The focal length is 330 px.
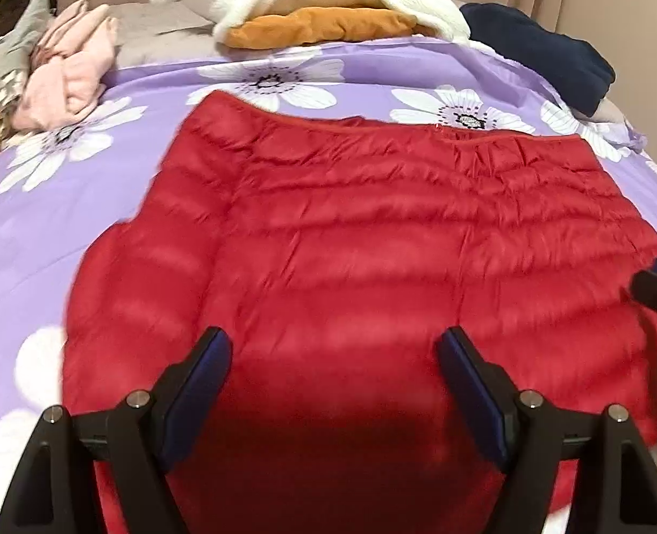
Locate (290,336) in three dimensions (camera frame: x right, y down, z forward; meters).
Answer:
(-0.014, 0.027, 0.123)

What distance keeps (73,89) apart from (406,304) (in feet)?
2.136

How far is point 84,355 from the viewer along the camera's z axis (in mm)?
100

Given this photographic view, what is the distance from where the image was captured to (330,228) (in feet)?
0.519

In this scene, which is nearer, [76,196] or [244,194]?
[244,194]

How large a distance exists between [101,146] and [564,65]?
86.7cm

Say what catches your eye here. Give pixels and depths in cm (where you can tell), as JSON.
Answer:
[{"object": "navy garment", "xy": [547, 50], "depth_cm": 47.4}, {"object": "orange garment", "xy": [316, 26], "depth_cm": 45.1}, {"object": "purple flowered bedspread", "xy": [15, 243]}]

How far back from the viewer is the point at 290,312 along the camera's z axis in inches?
5.12

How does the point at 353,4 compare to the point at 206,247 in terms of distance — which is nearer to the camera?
the point at 206,247

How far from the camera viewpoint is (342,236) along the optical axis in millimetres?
154

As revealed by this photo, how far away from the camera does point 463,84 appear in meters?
0.521

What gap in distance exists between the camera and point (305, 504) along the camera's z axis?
8.9 cm

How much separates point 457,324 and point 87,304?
165mm

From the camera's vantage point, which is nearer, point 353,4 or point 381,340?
point 381,340

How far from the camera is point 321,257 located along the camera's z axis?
0.147 meters

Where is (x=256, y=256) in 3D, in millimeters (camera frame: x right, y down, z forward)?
(-33, -5, 149)

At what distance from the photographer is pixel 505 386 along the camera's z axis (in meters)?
0.079

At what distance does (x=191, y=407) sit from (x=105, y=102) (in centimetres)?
65.6
